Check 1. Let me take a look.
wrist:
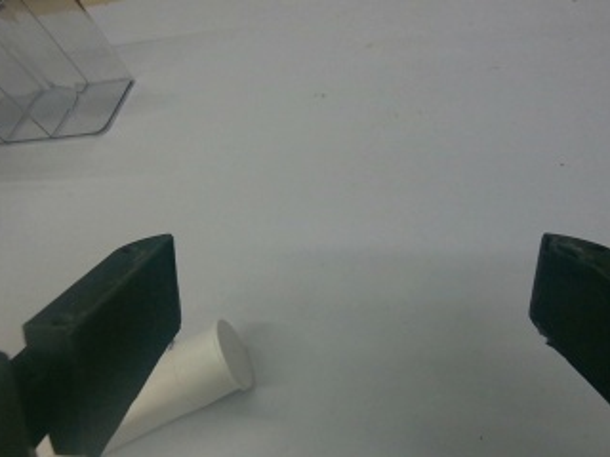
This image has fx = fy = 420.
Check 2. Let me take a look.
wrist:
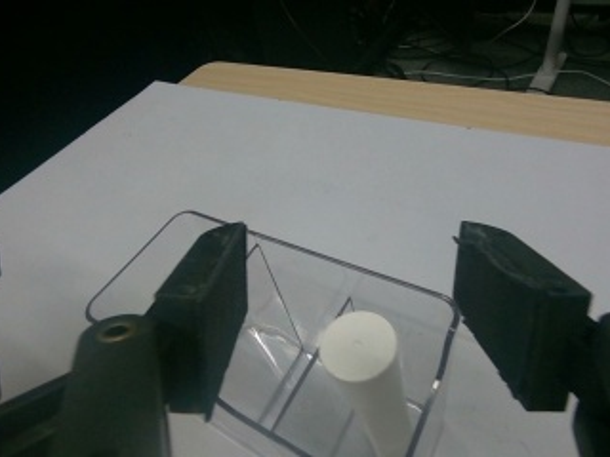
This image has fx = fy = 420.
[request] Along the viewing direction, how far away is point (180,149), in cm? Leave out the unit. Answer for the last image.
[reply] 41.7
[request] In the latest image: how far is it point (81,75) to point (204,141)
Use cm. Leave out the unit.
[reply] 83.4
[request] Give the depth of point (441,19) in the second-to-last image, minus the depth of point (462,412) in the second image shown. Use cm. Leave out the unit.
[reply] 5.5
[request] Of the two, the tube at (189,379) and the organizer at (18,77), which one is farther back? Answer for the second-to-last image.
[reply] organizer
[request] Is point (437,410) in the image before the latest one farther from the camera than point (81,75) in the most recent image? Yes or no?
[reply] no
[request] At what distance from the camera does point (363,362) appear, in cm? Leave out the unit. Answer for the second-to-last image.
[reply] 15.2
